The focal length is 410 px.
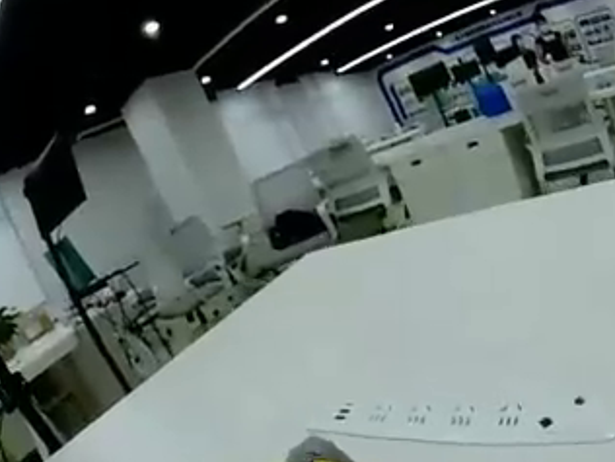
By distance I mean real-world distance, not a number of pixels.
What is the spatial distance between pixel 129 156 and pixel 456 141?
4.071m

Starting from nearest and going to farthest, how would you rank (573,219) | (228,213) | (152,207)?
(573,219)
(228,213)
(152,207)

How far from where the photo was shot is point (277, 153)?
569.7 centimetres

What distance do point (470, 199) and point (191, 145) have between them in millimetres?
3004

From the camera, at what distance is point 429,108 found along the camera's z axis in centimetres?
541.3

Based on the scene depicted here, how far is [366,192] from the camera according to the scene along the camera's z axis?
2813 millimetres

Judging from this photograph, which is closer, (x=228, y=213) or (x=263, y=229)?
(x=263, y=229)

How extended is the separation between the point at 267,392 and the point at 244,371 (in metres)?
0.098

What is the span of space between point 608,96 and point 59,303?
534.7 cm

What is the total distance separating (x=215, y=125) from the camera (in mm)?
4602

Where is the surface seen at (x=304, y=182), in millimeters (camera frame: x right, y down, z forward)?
(-19, -347, 2925)

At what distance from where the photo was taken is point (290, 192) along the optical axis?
2943 mm

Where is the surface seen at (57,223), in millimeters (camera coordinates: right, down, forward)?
(-1188, -67, 1714)

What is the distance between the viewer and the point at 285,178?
116.70 inches

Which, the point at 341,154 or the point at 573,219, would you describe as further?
the point at 341,154

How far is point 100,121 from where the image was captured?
4759mm

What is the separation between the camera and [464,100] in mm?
5183

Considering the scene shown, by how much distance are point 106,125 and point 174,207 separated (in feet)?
5.613

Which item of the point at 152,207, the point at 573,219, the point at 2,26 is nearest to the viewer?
the point at 573,219

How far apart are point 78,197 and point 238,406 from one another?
146.8cm

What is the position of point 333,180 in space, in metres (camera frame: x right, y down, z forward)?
(0.186, -0.358, 2.892)

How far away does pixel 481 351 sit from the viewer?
38.1 centimetres

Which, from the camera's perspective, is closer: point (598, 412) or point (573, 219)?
point (598, 412)
